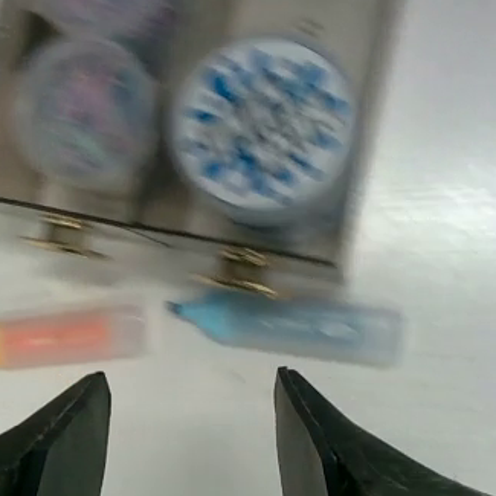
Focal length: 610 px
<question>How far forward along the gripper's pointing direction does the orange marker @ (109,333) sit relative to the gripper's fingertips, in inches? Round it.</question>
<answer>3 in.</answer>
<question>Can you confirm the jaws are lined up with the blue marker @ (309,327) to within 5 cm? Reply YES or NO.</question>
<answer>NO.</answer>
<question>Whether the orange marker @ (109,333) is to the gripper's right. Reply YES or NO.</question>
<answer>NO.</answer>
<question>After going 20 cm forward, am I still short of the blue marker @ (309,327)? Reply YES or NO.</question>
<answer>NO.</answer>
